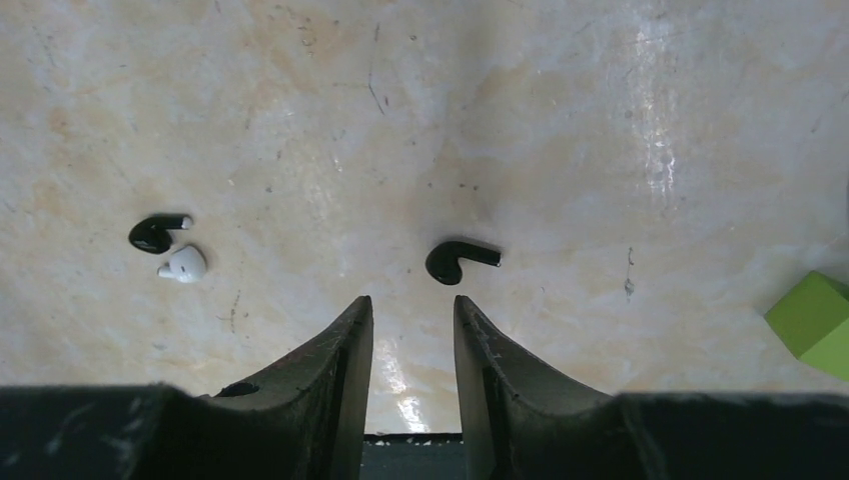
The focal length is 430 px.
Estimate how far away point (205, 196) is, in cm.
20.1
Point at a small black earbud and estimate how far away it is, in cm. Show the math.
Position in the image: (151, 239)
Edges: (140, 249), (174, 214)
Apparent size = √((174 − 140)² + (249 − 214)²) = 49 px
Physical size ≈ 2.4 cm
Depth = focal length × physical size / apparent size = 430 × 2.4 / 49 = 21.1 cm
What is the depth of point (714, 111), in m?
0.142
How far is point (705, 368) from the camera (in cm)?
18.9
